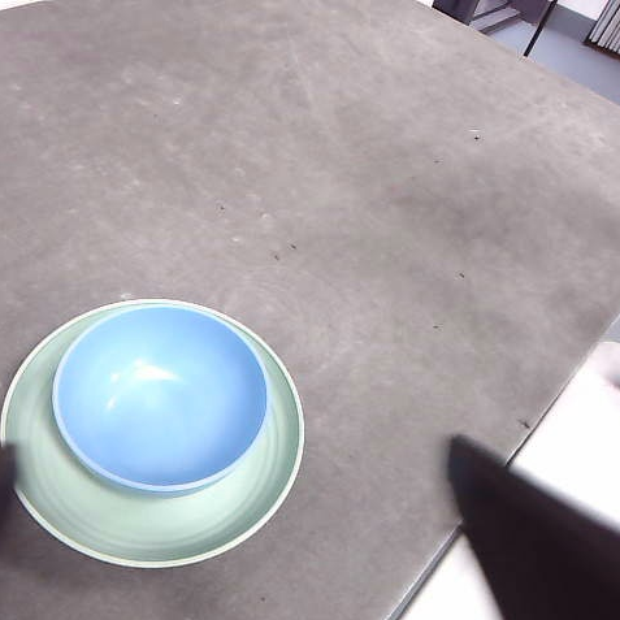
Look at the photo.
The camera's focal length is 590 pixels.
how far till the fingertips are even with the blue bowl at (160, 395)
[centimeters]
28.5

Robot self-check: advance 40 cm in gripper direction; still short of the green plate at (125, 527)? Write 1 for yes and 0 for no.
0

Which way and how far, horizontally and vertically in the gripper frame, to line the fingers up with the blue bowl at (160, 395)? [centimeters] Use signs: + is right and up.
[-5.6, -14.1]

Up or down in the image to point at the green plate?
down

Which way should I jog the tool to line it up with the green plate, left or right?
left

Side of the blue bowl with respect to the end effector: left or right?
left

